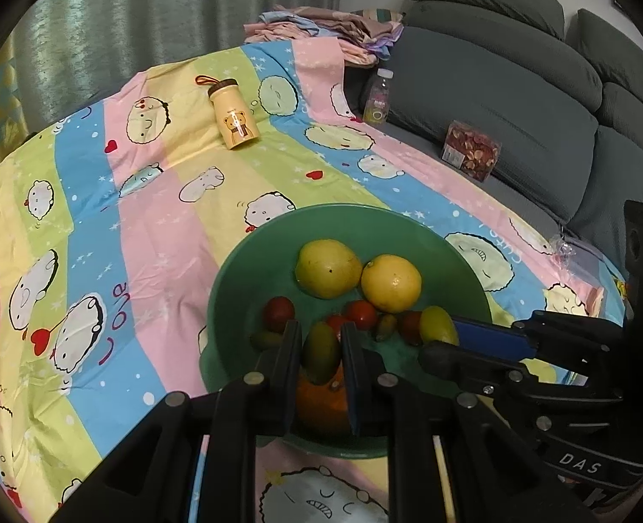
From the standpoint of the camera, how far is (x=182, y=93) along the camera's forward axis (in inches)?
15.16

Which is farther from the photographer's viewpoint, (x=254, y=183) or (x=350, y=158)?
(x=350, y=158)

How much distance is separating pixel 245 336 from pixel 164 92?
19.21 inches

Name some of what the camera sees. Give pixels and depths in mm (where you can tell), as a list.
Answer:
- orange (319, 401): 150 mm
- grey sofa (514, 92): 405 mm
- green bowl (234, 279): 192 mm
- clear drink bottle (379, 99)
- green oval fruit (321, 356): 110 mm
- yellow bear-print bottle (234, 114): 407 mm

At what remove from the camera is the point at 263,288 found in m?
0.232

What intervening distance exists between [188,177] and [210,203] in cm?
10.8

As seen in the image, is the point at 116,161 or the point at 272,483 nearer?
the point at 272,483

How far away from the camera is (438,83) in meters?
0.499

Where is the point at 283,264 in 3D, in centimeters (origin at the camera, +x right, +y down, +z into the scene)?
(-3.6, 0.3, 24.3)

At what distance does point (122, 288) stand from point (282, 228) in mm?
208

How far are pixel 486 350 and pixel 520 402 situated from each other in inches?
2.03

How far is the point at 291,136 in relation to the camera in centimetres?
50.0

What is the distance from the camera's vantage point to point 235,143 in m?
0.430

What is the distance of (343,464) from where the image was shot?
0.500 ft

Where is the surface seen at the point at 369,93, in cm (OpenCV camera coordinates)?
(12.3, -43.8, 57.1)

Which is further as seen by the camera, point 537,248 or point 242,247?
point 537,248

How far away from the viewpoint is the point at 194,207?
33.0cm

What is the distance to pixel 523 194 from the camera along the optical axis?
0.477 m
